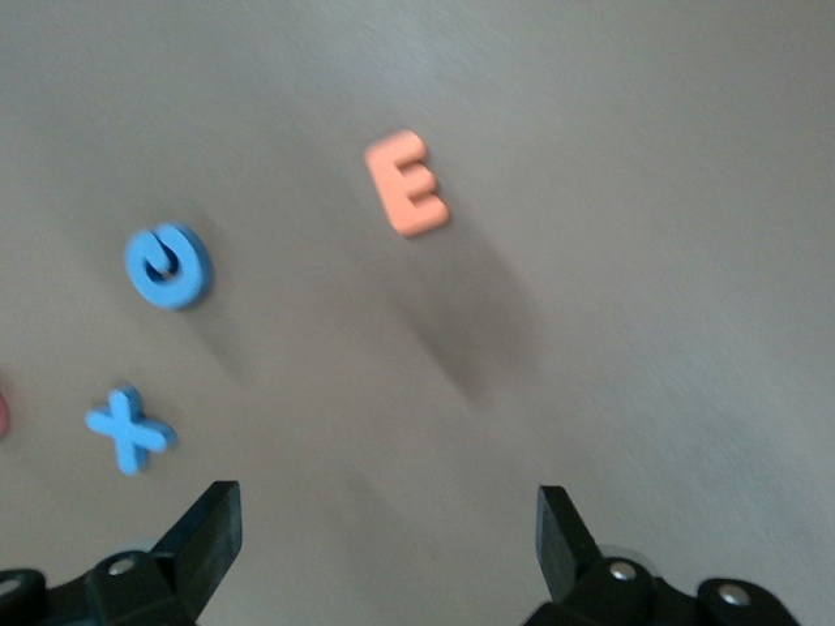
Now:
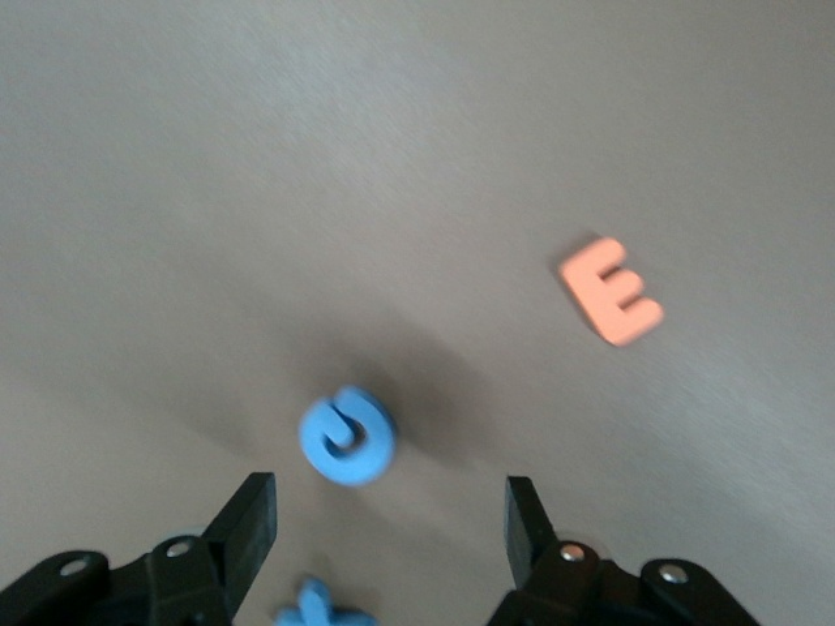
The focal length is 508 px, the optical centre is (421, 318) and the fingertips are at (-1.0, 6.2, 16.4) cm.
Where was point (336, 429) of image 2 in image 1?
[155, 255]
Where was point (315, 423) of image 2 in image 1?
[138, 247]
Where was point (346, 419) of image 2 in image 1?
[165, 248]
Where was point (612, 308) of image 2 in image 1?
[402, 198]
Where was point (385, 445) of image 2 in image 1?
[194, 278]
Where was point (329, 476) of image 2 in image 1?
[147, 297]
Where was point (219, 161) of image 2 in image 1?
out of view
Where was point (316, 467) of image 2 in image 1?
[137, 287]
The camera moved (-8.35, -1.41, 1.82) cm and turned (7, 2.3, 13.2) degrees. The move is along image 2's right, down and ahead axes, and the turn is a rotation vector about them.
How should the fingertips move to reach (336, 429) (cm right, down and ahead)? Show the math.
Match in image 1: (155, 255)
Lens distortion: small
With the camera's turn undone = (155, 255) rotated by (-7, -2.3, -13.2) degrees = (128, 382)
Disparity in x = 128 - 336 = -208 px
Pixels from centre = 128 - 421 = -293 px
Depth = (focal length * move right - pixels from centre * move ahead) / disparity = (508 * (-8.35) - (-293) * 1.82) / (-208) = (-4241.8 - (-533.26)) / (-208) = -3708.54 / (-208) = 17.8 cm
Right of the camera = (x - centre x) * depth / focal length = (336 - 421) * 17.8 / 508 = -3.0 cm
Down from the camera = (y - centre y) * depth / focal length = (429 - 318) * 17.8 / 508 = 3.9 cm
From the fingertips = (right, down, depth) - fingertips = (-3.0, 3.9, 17.8) - (-1.0, 6.2, 16.4) = (-2.0, -2.3, 1.4) cm
Would the fingertips close on that exact spot? no
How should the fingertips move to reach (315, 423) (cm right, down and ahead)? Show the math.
Match in image 1: (138, 247)
Lens distortion: small
With the camera's turn undone = (138, 247) rotated by (-7, -2.3, -13.2) degrees = (109, 378)
Disparity in x = 109 - 315 = -206 px
Pixels from centre = 109 - 421 = -312 px
Depth = (focal length * move right - pixels from centre * move ahead) / disparity = (508 * (-8.35) - (-312) * 1.82) / (-206) = (-4241.8 - (-567.84)) / (-206) = -3673.96 / (-206) = 17.8 cm
Right of the camera = (x - centre x) * depth / focal length = (315 - 421) * 17.8 / 508 = -3.7 cm
Down from the camera = (y - centre y) * depth / focal length = (423 - 318) * 17.8 / 508 = 3.7 cm
From the fingertips = (right, down, depth) - fingertips = (-3.7, 3.7, 17.8) - (-1.0, 6.2, 16.4) = (-2.7, -2.5, 1.4) cm
Would the fingertips close on that exact spot? no
